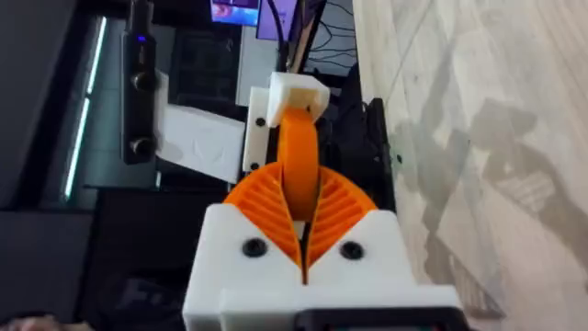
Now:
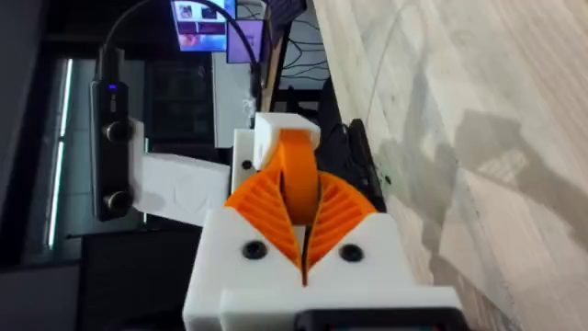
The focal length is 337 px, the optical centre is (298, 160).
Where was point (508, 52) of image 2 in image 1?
[536, 34]
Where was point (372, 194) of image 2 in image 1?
[382, 171]
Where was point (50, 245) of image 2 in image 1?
[67, 195]
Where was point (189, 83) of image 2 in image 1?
[216, 56]
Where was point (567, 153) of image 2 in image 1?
[578, 134]
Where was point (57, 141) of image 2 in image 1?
[84, 97]
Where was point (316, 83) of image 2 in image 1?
[342, 69]
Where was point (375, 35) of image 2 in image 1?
[406, 14]
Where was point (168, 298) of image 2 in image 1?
[172, 258]
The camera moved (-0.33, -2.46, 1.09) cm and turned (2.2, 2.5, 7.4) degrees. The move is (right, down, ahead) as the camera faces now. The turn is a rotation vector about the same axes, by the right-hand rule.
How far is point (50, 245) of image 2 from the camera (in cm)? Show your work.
In image 1: (67, 195)
Lens distortion: small
With the camera's turn undone = (67, 195) rotated by (-2.2, -2.5, -7.4) degrees = (51, 241)
Parallax in y = 241 - 245 = -4 px, too small to triangulate
Estimated depth ≈ 262.2 cm
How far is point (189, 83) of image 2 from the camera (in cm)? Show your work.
In image 1: (216, 56)
Lens distortion: small
With the camera's turn undone = (216, 56) rotated by (-2.2, -2.5, -7.4) degrees = (189, 81)
Parallax in y = 81 - 83 = -2 px, too small to triangulate
Estimated depth ≈ 358.0 cm
